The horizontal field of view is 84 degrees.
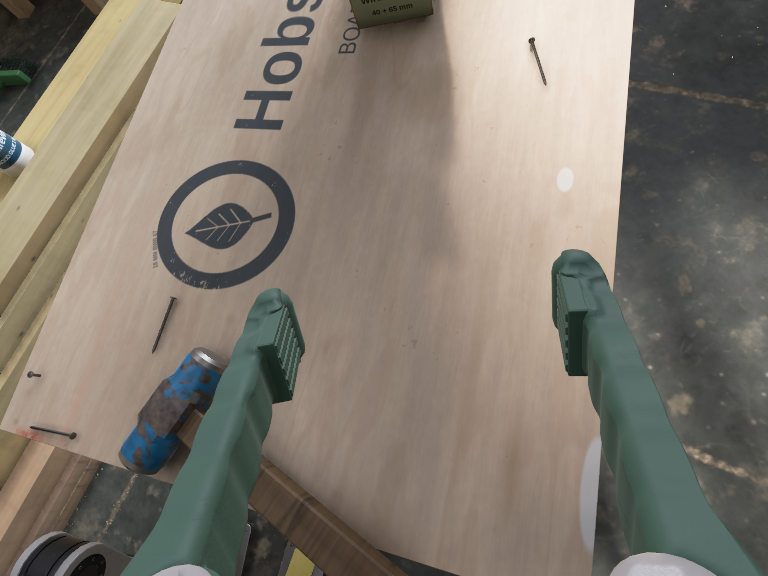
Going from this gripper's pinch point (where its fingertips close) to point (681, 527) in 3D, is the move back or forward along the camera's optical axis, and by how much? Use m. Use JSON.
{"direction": "back", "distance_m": 0.107}

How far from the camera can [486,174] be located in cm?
44.1

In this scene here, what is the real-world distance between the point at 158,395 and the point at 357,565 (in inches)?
9.07

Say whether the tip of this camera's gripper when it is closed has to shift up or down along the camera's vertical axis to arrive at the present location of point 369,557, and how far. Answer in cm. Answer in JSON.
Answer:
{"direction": "down", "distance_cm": 20.4}

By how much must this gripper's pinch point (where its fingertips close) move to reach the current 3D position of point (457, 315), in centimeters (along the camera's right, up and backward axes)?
(5.4, -1.8, -22.7)

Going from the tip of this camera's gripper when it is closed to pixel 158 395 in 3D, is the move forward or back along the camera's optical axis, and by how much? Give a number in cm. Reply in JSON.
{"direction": "forward", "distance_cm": 22.2}

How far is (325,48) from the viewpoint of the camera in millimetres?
546

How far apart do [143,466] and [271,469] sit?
0.393 feet

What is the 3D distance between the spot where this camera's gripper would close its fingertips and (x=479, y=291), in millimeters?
241

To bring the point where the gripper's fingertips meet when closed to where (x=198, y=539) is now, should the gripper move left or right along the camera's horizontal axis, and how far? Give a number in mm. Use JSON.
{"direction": "left", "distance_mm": 51}

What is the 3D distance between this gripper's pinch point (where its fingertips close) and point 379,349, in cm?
24.0

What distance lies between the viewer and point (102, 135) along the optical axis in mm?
1072

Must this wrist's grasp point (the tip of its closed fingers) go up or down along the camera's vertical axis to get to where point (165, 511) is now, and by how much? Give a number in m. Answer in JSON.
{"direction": "down", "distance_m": 0.039}

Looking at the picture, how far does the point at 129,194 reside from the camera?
545mm

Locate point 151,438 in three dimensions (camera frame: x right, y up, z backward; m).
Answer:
(-0.210, -0.136, -0.388)

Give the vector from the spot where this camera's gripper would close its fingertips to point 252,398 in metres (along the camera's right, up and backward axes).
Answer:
(-0.054, -0.025, 0.047)

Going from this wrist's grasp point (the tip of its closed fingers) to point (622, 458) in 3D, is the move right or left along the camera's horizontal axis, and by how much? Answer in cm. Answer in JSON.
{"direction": "right", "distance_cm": 3.3}

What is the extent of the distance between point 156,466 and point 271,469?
4.44 inches

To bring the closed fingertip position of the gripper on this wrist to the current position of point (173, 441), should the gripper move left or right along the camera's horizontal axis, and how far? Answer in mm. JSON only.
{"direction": "left", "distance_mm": 210}

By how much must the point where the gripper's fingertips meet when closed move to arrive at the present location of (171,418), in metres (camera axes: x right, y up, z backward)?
(-0.208, -0.111, -0.214)
